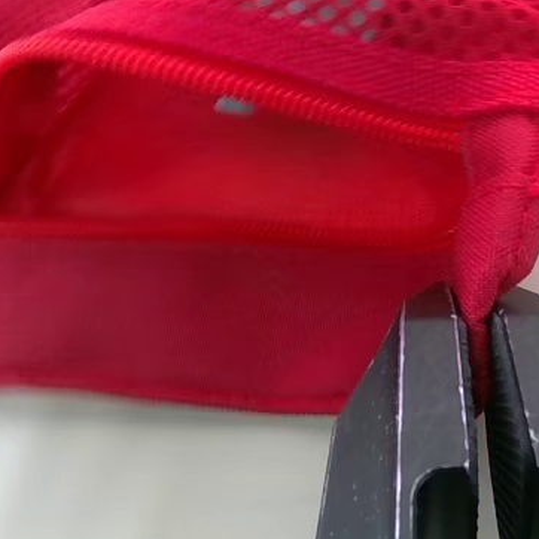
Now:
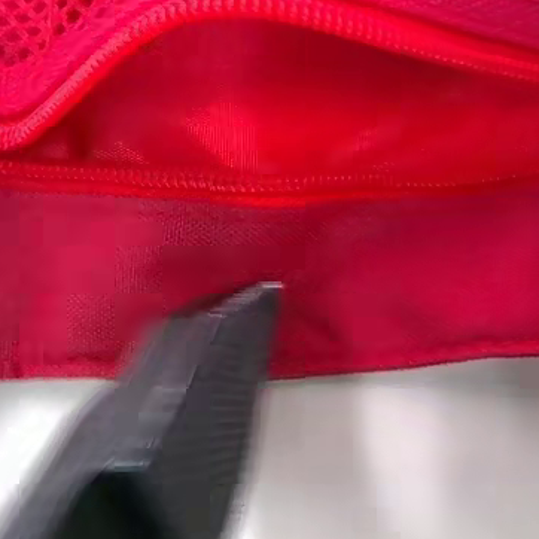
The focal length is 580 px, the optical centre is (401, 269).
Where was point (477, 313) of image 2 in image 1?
moved
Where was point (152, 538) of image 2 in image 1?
on the gripper
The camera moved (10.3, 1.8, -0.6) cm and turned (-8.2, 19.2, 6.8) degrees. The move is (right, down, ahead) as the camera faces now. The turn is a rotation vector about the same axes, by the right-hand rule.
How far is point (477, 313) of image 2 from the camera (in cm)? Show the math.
Same point in image 1: it moved, so can't triangulate
Estimated depth: about 9.8 cm
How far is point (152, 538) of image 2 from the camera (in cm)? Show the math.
Same point in image 1: it moves with the camera, so can't triangulate
Estimated depth: about 6.0 cm
